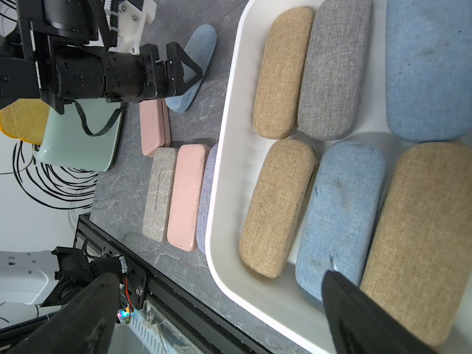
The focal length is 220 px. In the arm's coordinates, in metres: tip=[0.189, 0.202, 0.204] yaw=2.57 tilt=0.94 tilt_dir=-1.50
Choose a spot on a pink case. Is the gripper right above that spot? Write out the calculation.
Pink case: pixel (193, 153)
Where the gripper would land: (324, 247)
Offset right in the picture: about -0.195 m
Offset up in the picture: about 0.123 m
Picture right, in the arm's axes = (cos(yaw), sin(yaw)) = (cos(2.57), sin(2.57)) = (-0.841, 0.541)
Picture up, in the arm's axes = (-sin(yaw), cos(yaw)) = (-0.541, -0.841)
Move = offset right * picture right + offset up * picture up = -0.195 * (-0.841, 0.541) + 0.123 * (-0.541, -0.841) = (0.097, -0.209) m
Goal = tip + move = (0.189, 0.202) + (0.097, -0.209) = (0.286, -0.007) m
Length of the move = sqrt(0.097^2 + (-0.209)^2) = 0.230 m
Lined up (within 0.02 m)? 0.230 >= 0.02, so no
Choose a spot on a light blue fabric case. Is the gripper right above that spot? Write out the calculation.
Light blue fabric case: pixel (341, 211)
Where the gripper would land: (324, 247)
Offset right in the picture: about 0.020 m
Offset up in the picture: about 0.032 m
Picture right, in the arm's axes = (cos(yaw), sin(yaw)) = (cos(2.57), sin(2.57)) = (-0.841, 0.541)
Picture up, in the arm's axes = (-sin(yaw), cos(yaw)) = (-0.541, -0.841)
Move = offset right * picture right + offset up * picture up = 0.020 * (-0.841, 0.541) + 0.032 * (-0.541, -0.841) = (-0.034, -0.016) m
Goal = tip + move = (0.189, 0.202) + (-0.034, -0.016) = (0.155, 0.186) m
Length of the move = sqrt((-0.034)^2 + (-0.016)^2) = 0.038 m
Lined up (within 0.02 m)? 0.038 >= 0.02, so no
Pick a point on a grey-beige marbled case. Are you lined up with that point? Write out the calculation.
Grey-beige marbled case: pixel (165, 156)
Where the gripper would land: (324, 247)
Offset right in the picture: about -0.264 m
Offset up in the picture: about 0.129 m
Picture right, in the arm's axes = (cos(yaw), sin(yaw)) = (cos(2.57), sin(2.57)) = (-0.841, 0.541)
Picture up, in the arm's axes = (-sin(yaw), cos(yaw)) = (-0.541, -0.841)
Move = offset right * picture right + offset up * picture up = -0.264 * (-0.841, 0.541) + 0.129 * (-0.541, -0.841) = (0.152, -0.251) m
Goal = tip + move = (0.189, 0.202) + (0.152, -0.251) = (0.341, -0.049) m
Length of the move = sqrt(0.152^2 + (-0.251)^2) = 0.293 m
Lined up (within 0.02 m)? 0.293 >= 0.02, so no
